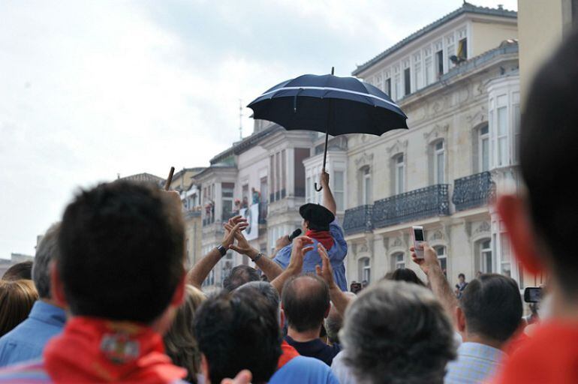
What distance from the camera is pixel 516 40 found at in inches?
1276

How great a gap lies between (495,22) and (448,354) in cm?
3152

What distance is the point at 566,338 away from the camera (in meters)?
1.17

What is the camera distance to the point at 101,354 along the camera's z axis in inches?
69.0

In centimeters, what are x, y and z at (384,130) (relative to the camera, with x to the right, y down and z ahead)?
(103, -66, 918)

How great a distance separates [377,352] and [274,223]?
46486mm

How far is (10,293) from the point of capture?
4.46 metres

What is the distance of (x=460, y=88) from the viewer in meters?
30.8

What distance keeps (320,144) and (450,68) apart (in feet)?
44.8

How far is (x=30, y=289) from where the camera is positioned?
4.54m

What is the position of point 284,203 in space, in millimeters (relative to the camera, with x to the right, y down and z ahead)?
(-231, 650, 47625)

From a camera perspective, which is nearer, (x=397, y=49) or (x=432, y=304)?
(x=432, y=304)

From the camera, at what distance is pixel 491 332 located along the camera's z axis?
13.3 ft

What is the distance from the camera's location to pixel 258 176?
2119 inches

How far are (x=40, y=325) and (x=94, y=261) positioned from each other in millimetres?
1750

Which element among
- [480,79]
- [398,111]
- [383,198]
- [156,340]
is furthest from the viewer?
[383,198]

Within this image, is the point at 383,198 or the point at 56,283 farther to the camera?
the point at 383,198

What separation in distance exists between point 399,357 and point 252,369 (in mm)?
908

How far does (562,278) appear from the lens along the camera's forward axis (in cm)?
125

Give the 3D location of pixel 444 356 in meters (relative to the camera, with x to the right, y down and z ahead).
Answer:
(0.49, 0.52, 2.68)

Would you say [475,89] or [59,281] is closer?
[59,281]

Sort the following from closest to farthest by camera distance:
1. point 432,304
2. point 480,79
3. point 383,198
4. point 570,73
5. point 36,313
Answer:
point 570,73, point 432,304, point 36,313, point 480,79, point 383,198

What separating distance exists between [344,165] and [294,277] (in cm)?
3457
